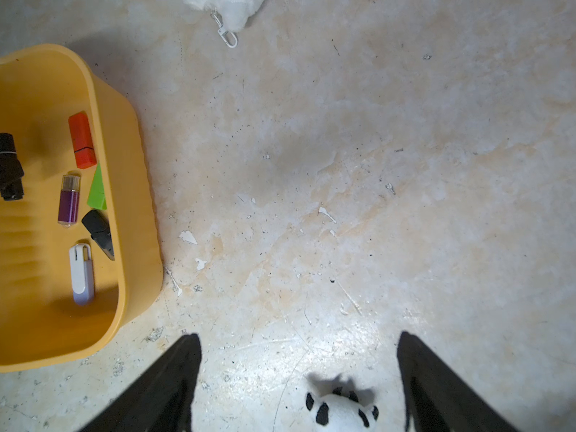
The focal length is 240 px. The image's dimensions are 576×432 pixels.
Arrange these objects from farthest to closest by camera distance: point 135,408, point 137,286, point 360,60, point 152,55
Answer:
point 152,55, point 360,60, point 137,286, point 135,408

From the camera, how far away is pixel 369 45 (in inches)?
9.17

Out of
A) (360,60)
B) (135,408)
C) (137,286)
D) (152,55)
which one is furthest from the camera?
(152,55)

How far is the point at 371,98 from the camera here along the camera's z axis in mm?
232

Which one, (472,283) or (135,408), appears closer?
(135,408)

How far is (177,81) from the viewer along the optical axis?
0.256 m

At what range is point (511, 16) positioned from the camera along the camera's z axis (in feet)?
0.716

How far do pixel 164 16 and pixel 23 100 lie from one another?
16.5cm

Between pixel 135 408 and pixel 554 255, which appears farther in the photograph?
pixel 554 255

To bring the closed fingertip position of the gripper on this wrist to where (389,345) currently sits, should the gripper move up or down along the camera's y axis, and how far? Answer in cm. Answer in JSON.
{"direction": "down", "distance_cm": 6.2}

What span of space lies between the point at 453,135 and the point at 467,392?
0.220 m

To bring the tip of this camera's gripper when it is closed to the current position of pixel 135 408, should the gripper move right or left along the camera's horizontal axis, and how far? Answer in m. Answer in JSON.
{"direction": "left", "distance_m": 0.044}

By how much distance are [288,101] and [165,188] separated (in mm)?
153

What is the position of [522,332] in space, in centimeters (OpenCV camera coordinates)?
(20.5, 9.5, 21.3)

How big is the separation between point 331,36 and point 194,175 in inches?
7.46

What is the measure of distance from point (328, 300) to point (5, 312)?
305 mm

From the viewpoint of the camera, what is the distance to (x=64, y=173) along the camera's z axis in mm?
268

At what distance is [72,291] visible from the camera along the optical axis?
26.5cm

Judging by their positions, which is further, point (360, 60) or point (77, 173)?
point (77, 173)

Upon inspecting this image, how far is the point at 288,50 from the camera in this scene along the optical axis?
242mm

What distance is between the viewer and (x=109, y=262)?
10.26 inches

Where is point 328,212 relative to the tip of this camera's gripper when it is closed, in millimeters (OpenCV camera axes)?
(39, -52, 139)

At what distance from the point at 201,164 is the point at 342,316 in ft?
0.659

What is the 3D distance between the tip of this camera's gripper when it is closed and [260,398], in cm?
18.9

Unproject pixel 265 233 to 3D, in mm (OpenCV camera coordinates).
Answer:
(-22, 16, 242)

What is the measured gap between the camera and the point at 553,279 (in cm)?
21.1

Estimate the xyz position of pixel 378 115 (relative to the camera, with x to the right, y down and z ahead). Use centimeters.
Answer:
(8.7, -8.9, 23.1)
